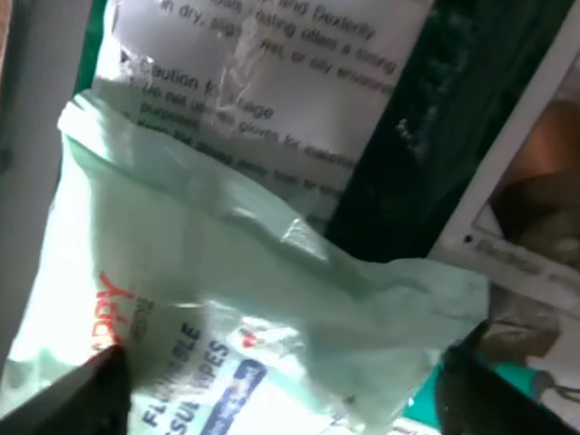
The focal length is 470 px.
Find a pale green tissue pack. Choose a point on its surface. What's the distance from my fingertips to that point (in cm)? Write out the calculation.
Where the fingertips would meet: pixel (281, 372), depth ≈ 9.5 cm
Pale green tissue pack: pixel (284, 337), depth ≈ 8.6 cm
Ahead = object depth - fingertip depth = 8.6 - 9.5 = -0.9 cm
Right of the fingertips ≈ 0.1 cm
Down from the fingertips ≈ -1.0 cm
Total distance = √(ahead² + right² + down²) = √((-0.9)² + 0.1² + (-1.0)²) = 1.3 cm
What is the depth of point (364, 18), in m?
0.08
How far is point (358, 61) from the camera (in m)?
0.08
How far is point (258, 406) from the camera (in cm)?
9.3
